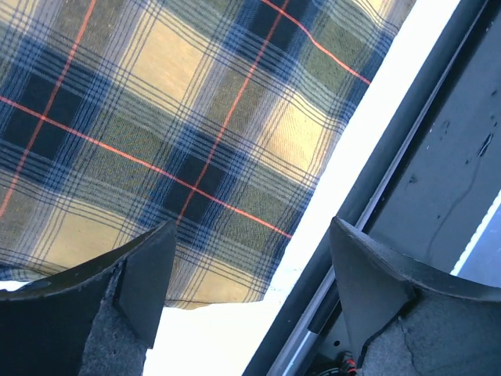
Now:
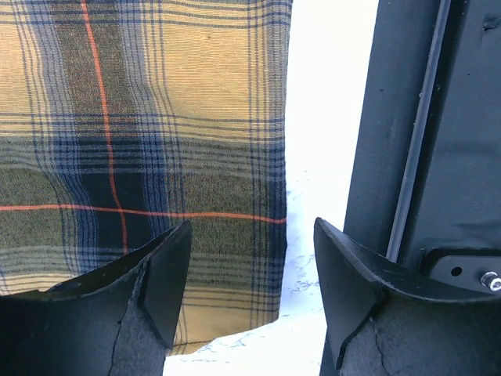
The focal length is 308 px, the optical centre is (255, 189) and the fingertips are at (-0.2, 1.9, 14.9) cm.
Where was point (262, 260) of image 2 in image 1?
[267, 257]
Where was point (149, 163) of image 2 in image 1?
[232, 168]
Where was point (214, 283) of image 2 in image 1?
[232, 262]
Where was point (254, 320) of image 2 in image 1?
[248, 296]
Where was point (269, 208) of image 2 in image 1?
[287, 226]
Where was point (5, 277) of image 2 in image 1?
[73, 199]
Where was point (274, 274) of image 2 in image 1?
[272, 269]
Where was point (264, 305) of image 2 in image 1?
[258, 287]
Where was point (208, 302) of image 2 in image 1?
[225, 274]
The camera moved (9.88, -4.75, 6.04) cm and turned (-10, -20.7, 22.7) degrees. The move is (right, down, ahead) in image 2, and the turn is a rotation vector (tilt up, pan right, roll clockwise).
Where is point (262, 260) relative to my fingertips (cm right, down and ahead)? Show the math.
Match in image 1: (267, 257)
Lens distortion: small
Corrected for the turn = (267, 257) rotated by (10, 20.7, -22.7) degrees = (398, 173)
Shift in x = 398 - 262 = 136 px
Pixels from centre = 398 - 255 = 143 px
Depth = (focal length * move right - pixels from centre * move ahead) / shift = (308 * 9.88 - 143 * 6.04) / 136 = (3043.04 - 863.72) / 136 = 2179.32 / 136 = 16.0 cm
Right of the camera = (x - centre x) * depth / focal length = (262 - 255) * 16.0 / 308 = 0.4 cm
Down from the camera = (y - centre y) * depth / focal length = (260 - 189) * 16.0 / 308 = 3.7 cm
Offset = (right, down, depth) - fingertips = (0.4, 3.7, 16.0) - (-0.2, 1.9, 14.9) = (0.6, 1.8, 1.1) cm
Between the fingers? no
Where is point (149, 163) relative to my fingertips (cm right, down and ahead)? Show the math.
Match in image 1: (232, 168)
Lens distortion: small
Corrected for the turn = (232, 168) rotated by (10, 20.7, -22.7) degrees = (326, 100)
Shift in x = 326 - 149 = 177 px
Pixels from centre = 326 - 255 = 71 px
Depth = (focal length * move right - pixels from centre * move ahead) / shift = (308 * 9.88 - 71 * 6.04) / 177 = (3043.04 - 428.84) / 177 = 2614.2 / 177 = 14.8 cm
Right of the camera = (x - centre x) * depth / focal length = (149 - 255) * 14.8 / 308 = -5.1 cm
Down from the camera = (y - centre y) * depth / focal length = (163 - 189) * 14.8 / 308 = -1.2 cm
Offset = (right, down, depth) - fingertips = (-5.1, -1.2, 14.8) - (-0.2, 1.9, 14.9) = (-4.9, -3.1, -0.1) cm
Between the fingers? no
